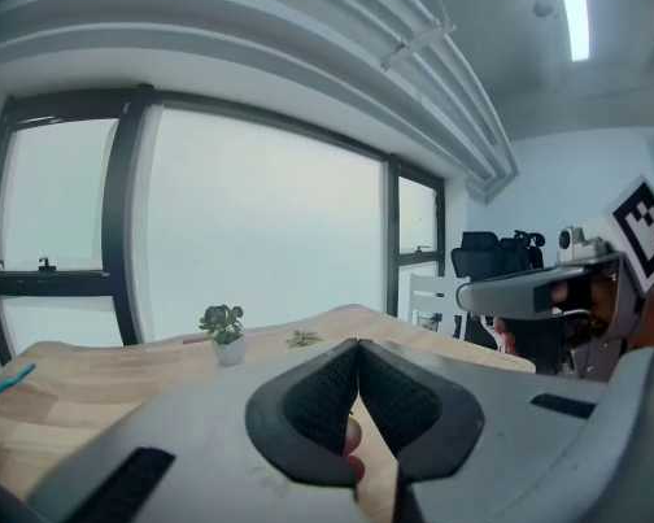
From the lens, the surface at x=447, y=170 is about 1565 mm away.
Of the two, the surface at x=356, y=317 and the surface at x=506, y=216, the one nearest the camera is the surface at x=356, y=317.
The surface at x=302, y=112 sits 907 mm from the camera.
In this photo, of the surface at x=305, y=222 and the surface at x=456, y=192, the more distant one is the surface at x=456, y=192.
